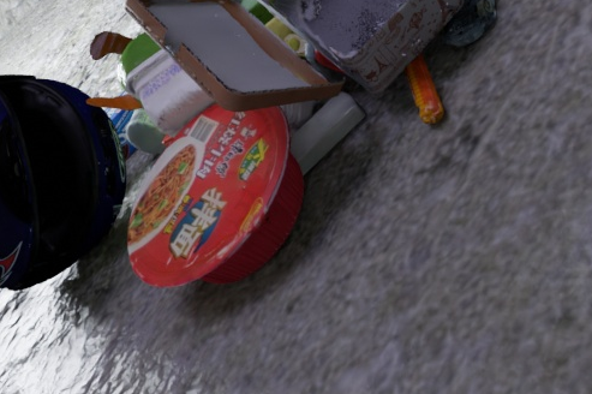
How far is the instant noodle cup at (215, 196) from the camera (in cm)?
98.1
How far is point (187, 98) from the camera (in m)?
1.06
